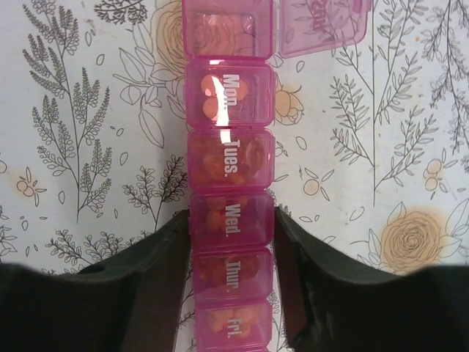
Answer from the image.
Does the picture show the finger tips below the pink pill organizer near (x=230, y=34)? yes
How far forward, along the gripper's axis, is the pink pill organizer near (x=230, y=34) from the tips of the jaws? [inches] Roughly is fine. 2 inches
